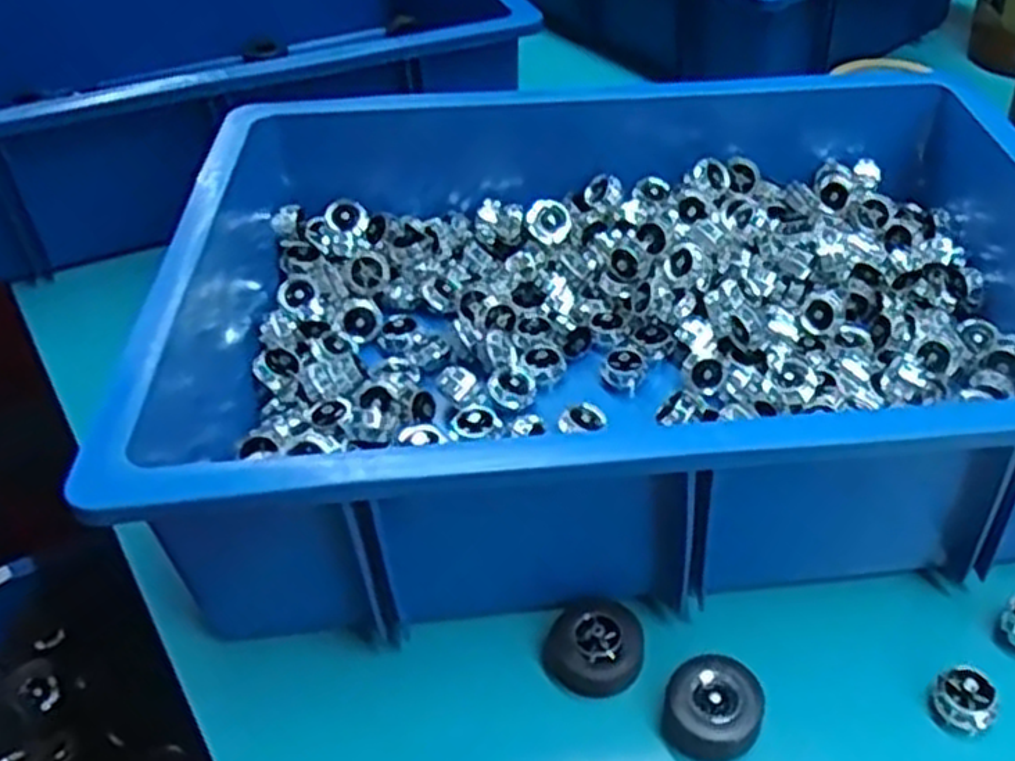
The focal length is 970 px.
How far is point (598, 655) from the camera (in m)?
0.390
